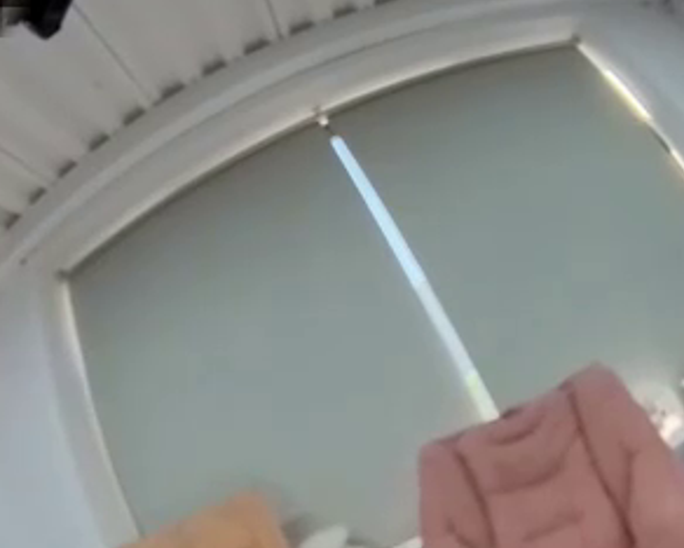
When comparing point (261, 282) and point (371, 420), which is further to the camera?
point (261, 282)

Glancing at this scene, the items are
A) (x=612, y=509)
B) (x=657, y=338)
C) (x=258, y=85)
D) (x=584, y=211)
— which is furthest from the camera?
(x=258, y=85)

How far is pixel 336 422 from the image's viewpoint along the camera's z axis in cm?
132.4

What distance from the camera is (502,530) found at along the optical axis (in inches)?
26.54

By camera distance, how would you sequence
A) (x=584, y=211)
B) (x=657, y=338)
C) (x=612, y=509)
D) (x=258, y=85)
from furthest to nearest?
(x=258, y=85)
(x=584, y=211)
(x=657, y=338)
(x=612, y=509)

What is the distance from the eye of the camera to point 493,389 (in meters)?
1.26

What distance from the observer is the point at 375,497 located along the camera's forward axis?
117.7 centimetres

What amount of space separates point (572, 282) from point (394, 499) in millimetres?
1215

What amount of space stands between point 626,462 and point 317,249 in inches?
55.37

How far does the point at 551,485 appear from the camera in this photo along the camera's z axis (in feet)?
2.30

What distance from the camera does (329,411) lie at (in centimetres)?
134.8

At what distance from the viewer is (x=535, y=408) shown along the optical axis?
33.15 inches

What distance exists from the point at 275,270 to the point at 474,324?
904 millimetres

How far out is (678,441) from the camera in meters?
0.88

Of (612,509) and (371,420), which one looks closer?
(612,509)

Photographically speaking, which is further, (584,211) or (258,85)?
(258,85)

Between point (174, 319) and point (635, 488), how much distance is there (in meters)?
1.84

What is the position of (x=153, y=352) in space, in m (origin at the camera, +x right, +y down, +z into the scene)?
(-0.916, 0.331, 1.612)

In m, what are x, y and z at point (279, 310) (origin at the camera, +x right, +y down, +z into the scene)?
(-0.272, 0.151, 1.557)

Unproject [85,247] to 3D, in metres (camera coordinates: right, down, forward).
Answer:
(-1.448, -0.228, 1.894)

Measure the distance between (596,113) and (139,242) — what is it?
8.479 ft

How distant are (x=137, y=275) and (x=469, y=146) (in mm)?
1787

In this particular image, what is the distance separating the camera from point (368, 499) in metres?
1.18
